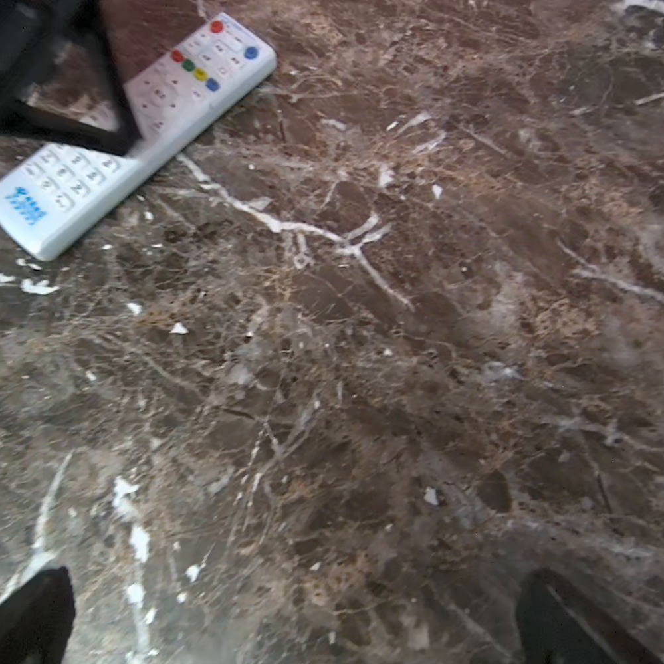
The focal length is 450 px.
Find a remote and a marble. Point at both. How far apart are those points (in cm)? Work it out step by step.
Remote: pixel (68, 184), depth ≈ 24.7 cm
Marble: pixel (512, 306), depth ≈ 23.7 cm
Difference in the image plane ≈ 24.8 cm
Depth difference = 24.7 - 23.7 = 1.0 cm
Distance = √(difference in the image plane² + depth difference²) = √(24.8² + 1.0²) = 24.8 cm
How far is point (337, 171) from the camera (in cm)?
26.7
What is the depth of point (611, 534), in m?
0.204
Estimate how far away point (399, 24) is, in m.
0.298
